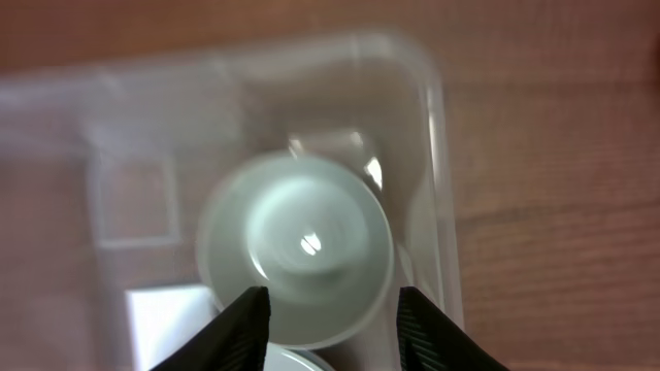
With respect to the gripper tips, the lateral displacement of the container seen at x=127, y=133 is 17.3 cm to the left.
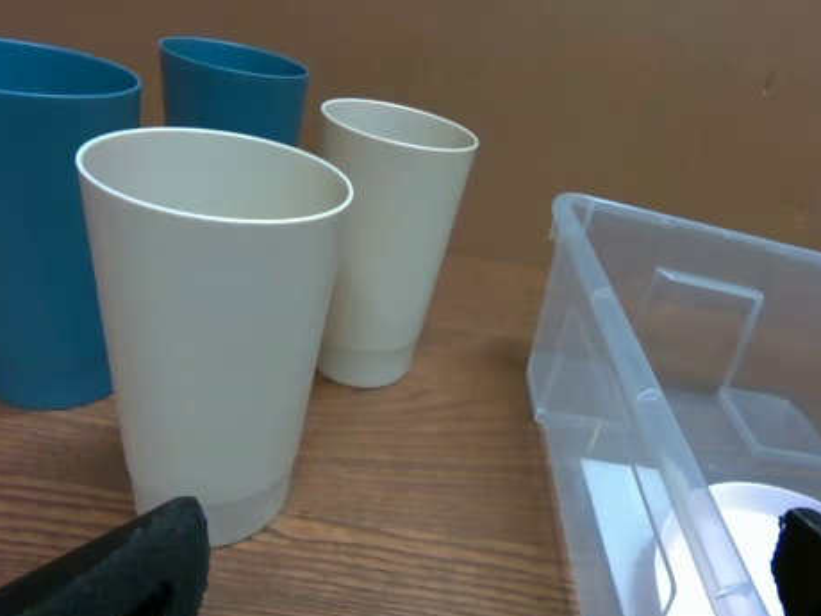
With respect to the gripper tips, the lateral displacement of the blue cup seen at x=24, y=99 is 18.2 cm to the left.
